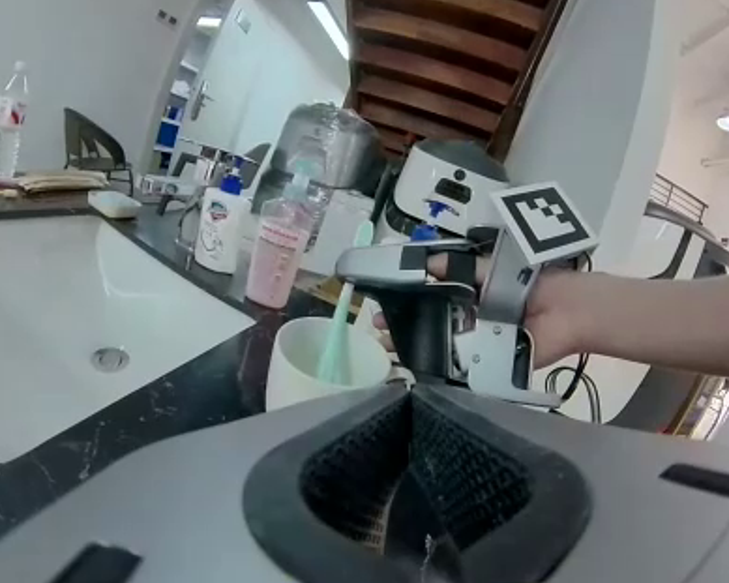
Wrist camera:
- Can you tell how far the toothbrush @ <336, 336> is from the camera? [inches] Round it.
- 8 in or so.
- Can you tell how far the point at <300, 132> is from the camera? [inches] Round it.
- 52 in or so.
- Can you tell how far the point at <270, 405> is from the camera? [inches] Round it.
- 7 in or so.
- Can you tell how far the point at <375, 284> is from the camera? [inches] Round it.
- 8 in or so.
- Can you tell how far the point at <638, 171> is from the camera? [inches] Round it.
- 16 in or so.
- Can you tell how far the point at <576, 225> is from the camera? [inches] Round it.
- 6 in or so.
